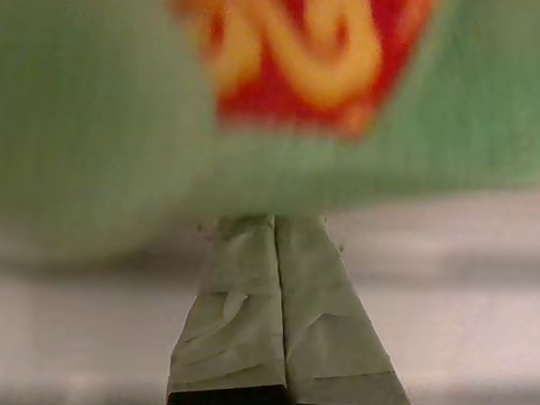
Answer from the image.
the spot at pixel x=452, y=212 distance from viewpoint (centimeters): 15
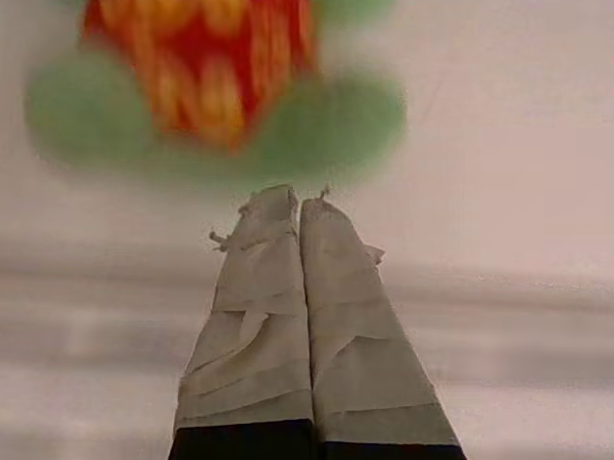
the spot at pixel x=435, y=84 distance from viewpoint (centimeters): 24
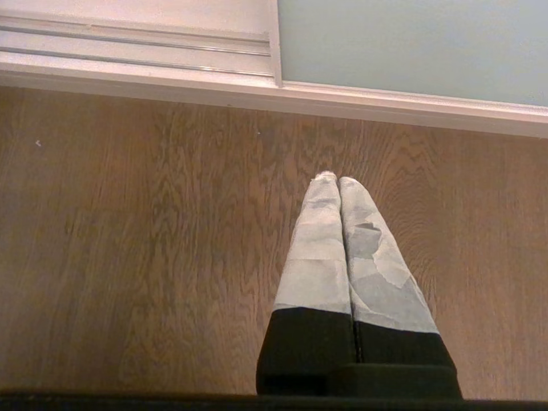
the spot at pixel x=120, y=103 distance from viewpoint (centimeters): 69
